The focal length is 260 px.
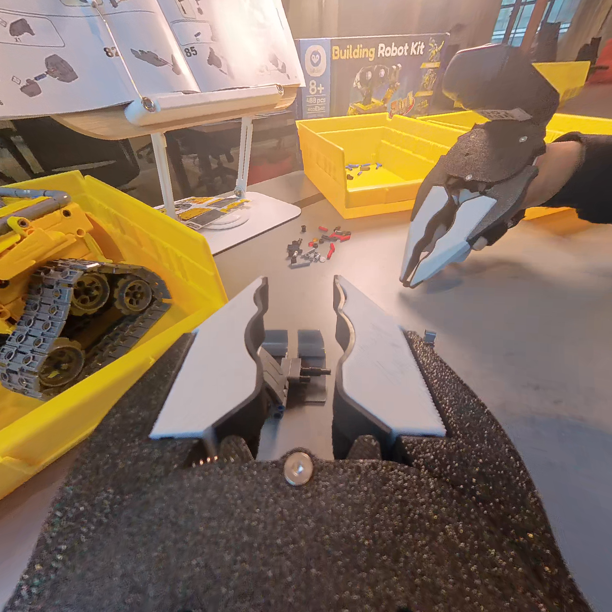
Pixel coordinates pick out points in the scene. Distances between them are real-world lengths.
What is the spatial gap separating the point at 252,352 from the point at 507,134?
29.2 centimetres

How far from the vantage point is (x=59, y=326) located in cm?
17.6

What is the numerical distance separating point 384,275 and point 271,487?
286mm

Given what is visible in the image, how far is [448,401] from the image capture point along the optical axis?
70mm

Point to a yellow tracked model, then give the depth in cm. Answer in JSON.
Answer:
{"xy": [83, 298], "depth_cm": 20.2}

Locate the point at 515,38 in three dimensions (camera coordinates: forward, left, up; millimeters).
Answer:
(3205, -2620, 3340)

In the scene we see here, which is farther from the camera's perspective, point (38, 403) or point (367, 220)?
point (367, 220)

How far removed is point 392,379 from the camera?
0.250 ft

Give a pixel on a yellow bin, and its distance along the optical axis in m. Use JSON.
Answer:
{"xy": [185, 258], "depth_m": 0.206}

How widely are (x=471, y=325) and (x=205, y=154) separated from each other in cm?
213.2

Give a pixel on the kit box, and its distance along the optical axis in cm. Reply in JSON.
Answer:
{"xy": [374, 76], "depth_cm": 53.6}

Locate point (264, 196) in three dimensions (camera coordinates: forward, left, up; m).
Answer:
(0.501, 0.081, 0.214)

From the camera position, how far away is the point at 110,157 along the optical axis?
1.72 m

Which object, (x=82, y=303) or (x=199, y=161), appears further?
(x=199, y=161)

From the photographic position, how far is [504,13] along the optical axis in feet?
10.25

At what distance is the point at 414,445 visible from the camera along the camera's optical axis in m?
0.06

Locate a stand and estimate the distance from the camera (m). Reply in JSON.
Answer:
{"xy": [198, 107], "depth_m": 0.276}

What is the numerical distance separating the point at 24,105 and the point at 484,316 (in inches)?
16.74

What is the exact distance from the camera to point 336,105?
553 mm

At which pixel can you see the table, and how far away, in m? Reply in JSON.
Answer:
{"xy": [314, 246], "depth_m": 0.358}

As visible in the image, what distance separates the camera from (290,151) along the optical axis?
2.00m

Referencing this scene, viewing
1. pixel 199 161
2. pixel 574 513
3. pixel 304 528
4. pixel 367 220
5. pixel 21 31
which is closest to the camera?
pixel 304 528
